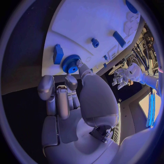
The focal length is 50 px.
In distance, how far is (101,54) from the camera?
0.560 ft

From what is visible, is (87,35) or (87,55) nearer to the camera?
(87,35)

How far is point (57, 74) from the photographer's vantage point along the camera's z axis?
0.493 ft

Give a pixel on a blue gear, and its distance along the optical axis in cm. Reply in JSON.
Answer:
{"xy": [70, 64], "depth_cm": 12.1}

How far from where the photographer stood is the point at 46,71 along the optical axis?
0.350 ft

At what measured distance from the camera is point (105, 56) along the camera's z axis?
0.186 m

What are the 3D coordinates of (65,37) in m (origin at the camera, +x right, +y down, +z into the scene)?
(-0.027, -0.063, 0.064)

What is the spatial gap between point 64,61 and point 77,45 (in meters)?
0.048

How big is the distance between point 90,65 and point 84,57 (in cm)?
7.6

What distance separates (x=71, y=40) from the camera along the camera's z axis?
75 mm

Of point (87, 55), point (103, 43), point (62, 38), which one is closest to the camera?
point (62, 38)

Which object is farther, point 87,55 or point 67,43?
point 87,55

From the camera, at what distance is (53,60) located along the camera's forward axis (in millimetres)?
70

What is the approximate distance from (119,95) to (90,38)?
2.819 meters

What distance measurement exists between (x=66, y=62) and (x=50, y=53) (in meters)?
0.045

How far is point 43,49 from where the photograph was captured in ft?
0.204

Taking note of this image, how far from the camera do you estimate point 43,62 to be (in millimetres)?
81

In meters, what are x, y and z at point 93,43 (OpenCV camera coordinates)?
(0.024, -0.061, 0.076)
